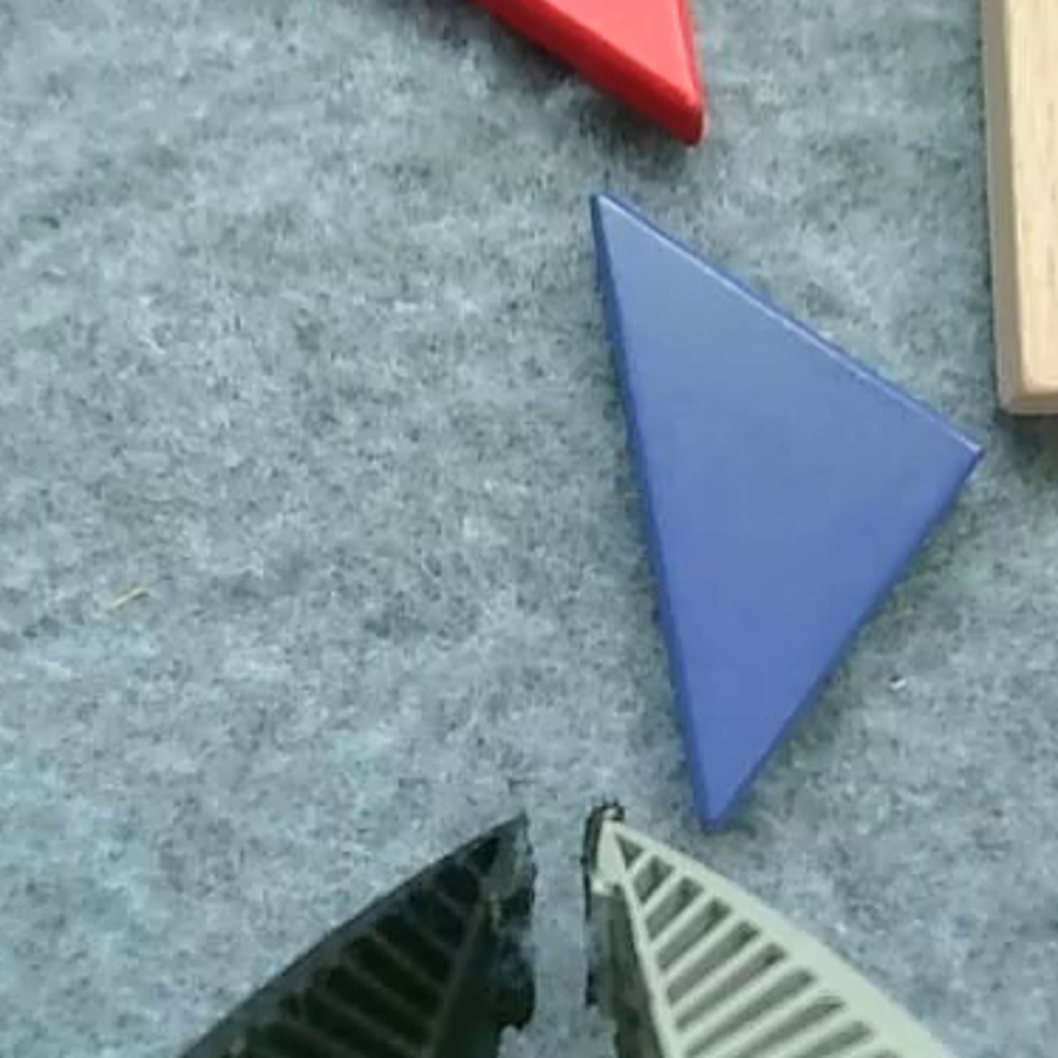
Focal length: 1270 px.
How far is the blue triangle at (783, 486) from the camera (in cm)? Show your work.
True size ≈ 3.3 cm
Endpoints: (645, 512), (977, 452)
Size in the image = √((977 - 645)² + (512 - 452)²) = 337 px
Depth = focal length · true size / size in the image = 1270 · 3.3 / 337 = 12.4 cm
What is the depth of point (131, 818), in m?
0.14
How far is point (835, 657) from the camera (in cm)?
12.5
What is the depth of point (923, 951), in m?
0.13
